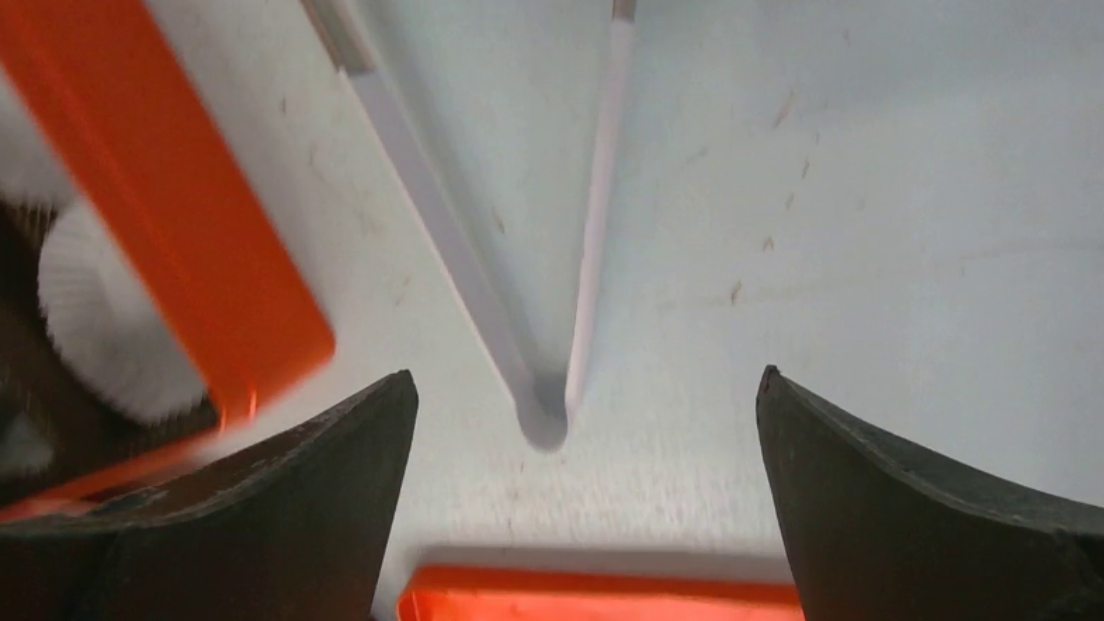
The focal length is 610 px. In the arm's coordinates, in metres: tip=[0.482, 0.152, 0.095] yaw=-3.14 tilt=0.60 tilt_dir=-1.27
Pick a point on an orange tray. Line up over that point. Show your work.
Orange tray: at (475, 611)
Spot straight below the gripper: (628, 297)
Gap right in the image ~ -0.070 m
Gap up in the image ~ -0.160 m
Image right, in the arm's axes = (cos(yaw), sin(yaw)) = (cos(-3.14), sin(-3.14)) = (-1.000, -0.002)
Image up, in the arm's axes = (-sin(yaw), cos(yaw)) = (0.002, -1.000)
Move = gap right * image right + gap up * image up = -0.070 * (-1.000, -0.002) + (-0.160) * (0.002, -1.000) = (0.070, 0.160) m
Goal = tip + move = (0.482, 0.152) + (0.070, 0.160) = (0.552, 0.312) m
Distance to move = sqrt(0.070**2 + 0.160**2) = 0.175 m
Lined up before the move (within 0.02 m)? 0.175 >= 0.02, so no
